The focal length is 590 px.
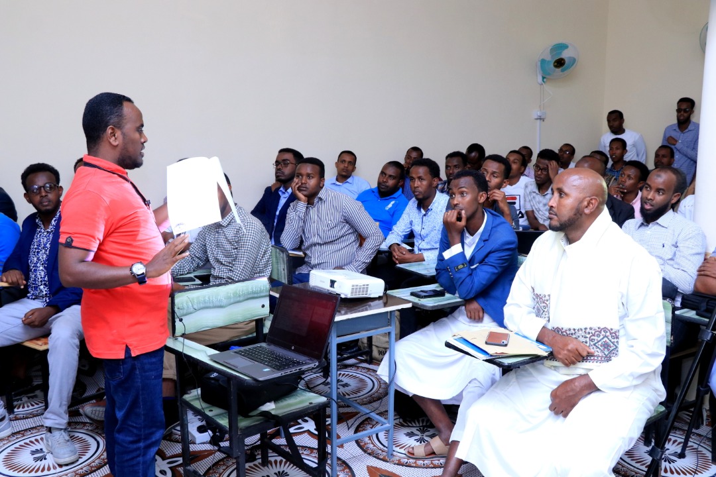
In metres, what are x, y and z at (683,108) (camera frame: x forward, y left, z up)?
(7.80, -4.34, 1.73)

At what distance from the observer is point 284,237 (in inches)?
182

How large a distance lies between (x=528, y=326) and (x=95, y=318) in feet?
5.66

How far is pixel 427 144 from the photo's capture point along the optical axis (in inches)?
301

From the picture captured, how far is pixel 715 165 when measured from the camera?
361 centimetres

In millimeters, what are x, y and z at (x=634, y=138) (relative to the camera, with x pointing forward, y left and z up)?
(8672, -4093, 1489)

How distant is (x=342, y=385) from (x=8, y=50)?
13.2ft

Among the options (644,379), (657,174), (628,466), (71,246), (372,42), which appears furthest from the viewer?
(372,42)

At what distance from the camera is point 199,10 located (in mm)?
5855

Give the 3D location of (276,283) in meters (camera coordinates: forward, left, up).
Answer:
(3.53, 0.49, -0.27)

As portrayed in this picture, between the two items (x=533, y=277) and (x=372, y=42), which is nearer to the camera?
(x=533, y=277)

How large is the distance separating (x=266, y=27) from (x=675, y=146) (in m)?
5.62

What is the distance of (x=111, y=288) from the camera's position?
2053 millimetres

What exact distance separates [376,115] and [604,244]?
504 cm

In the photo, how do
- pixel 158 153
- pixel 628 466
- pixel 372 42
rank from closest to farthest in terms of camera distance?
1. pixel 628 466
2. pixel 158 153
3. pixel 372 42

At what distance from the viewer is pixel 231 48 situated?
19.9ft

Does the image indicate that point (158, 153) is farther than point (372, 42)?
No

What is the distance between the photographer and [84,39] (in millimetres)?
5316

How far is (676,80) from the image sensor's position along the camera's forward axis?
8.48m

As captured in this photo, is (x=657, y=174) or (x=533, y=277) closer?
(x=533, y=277)

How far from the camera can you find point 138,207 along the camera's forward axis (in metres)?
2.12

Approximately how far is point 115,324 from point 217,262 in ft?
5.70

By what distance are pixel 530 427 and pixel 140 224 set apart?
1.72 meters
